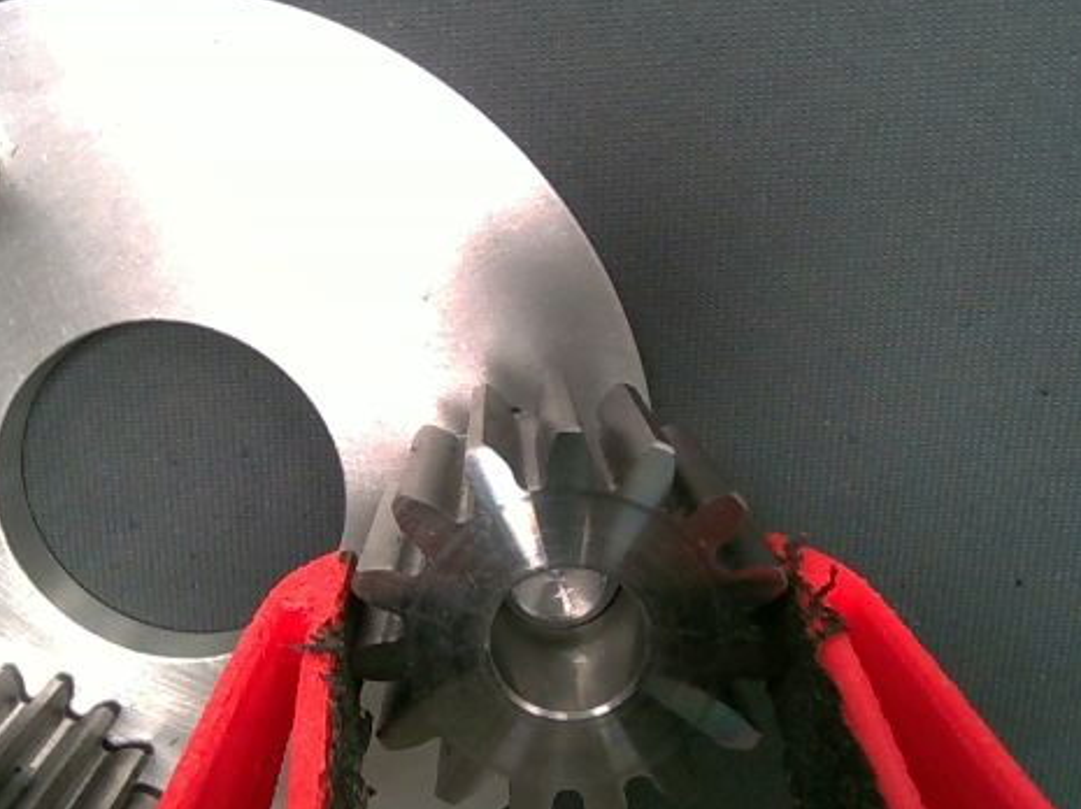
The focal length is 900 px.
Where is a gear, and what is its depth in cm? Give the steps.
Location: (570, 635)
Edges: (380, 609), (754, 609)
Apparent span = 754 - 380 = 374 px
Real span: about 3.5 cm
Distance = focal length * real span / apparent span = 900 * 3.5 / 374 = 8.4 cm
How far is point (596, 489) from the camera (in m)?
0.08
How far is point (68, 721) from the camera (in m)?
0.13
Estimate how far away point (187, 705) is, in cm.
13.2
